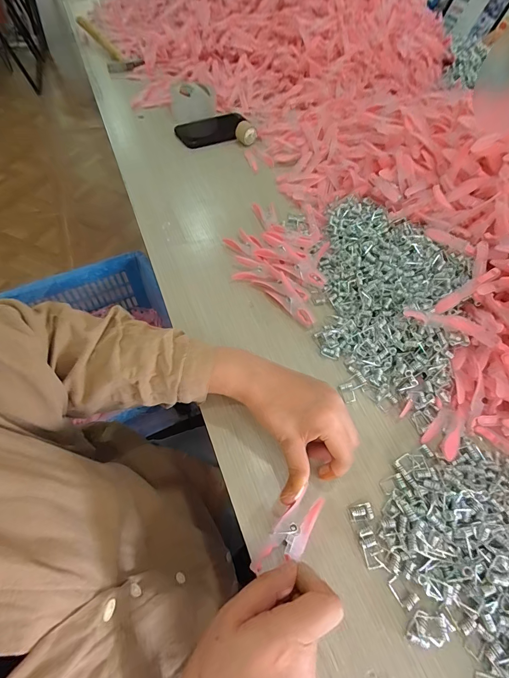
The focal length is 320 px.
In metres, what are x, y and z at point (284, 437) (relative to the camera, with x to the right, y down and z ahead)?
(0.026, 0.088, 0.277)

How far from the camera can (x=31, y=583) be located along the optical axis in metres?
0.165

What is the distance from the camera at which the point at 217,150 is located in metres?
0.633

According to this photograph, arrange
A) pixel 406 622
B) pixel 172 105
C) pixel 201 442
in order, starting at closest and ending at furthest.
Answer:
pixel 406 622 → pixel 201 442 → pixel 172 105

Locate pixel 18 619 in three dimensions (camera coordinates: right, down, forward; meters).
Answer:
(-0.118, 0.141, 0.158)

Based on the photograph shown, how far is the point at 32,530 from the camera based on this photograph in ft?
0.611

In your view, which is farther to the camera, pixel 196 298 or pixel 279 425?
pixel 196 298

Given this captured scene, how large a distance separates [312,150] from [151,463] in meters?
0.589

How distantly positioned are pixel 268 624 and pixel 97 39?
1216 mm

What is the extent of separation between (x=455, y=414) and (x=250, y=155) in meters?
0.560

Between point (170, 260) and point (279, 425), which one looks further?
point (170, 260)

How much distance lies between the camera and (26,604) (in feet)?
0.531

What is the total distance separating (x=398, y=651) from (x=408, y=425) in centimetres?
18.5

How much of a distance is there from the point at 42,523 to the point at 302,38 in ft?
3.310

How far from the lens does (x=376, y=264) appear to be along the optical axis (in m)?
0.421

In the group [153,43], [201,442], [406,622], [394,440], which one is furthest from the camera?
[153,43]

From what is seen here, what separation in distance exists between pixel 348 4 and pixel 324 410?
101.2cm

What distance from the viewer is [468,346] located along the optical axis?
0.354m

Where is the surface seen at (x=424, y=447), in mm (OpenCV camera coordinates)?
(174, 113, 320)

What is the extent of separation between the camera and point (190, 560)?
1.128 feet

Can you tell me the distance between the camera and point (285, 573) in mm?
223

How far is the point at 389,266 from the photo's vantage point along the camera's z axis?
0.413 m

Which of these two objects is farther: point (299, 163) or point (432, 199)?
point (299, 163)
